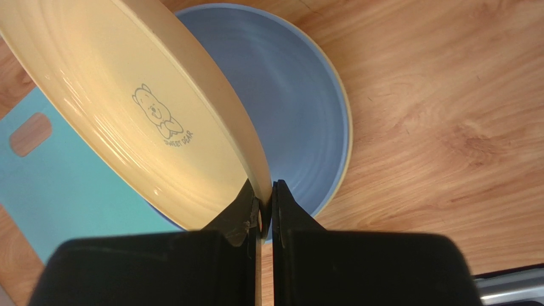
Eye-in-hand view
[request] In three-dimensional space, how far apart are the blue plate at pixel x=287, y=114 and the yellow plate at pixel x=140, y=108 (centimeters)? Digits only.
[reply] 11
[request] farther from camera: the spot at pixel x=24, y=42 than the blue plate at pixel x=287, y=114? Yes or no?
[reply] No.
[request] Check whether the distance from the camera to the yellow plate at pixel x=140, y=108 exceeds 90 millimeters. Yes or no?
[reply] Yes.
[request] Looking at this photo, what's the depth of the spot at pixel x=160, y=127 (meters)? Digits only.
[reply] 0.16
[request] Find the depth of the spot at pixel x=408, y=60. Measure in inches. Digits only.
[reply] 8
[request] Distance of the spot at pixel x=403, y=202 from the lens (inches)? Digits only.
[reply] 9
